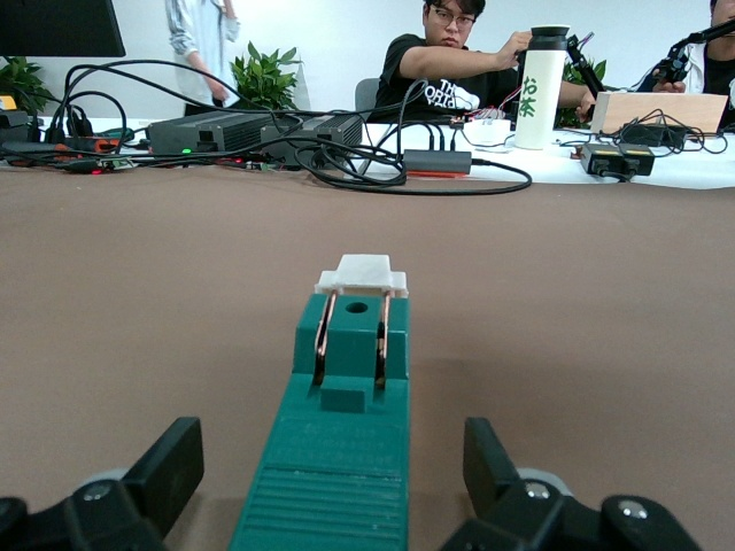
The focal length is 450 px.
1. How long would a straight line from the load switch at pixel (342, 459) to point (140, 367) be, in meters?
Around 0.14 m.
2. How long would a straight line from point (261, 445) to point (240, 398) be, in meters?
Around 0.03 m.
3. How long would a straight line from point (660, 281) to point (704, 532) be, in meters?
Around 0.21 m.
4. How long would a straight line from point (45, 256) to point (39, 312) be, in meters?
Around 0.10 m.
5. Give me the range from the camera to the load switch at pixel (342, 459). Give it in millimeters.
Around 129 mm.
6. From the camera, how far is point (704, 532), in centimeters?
Around 14 cm.
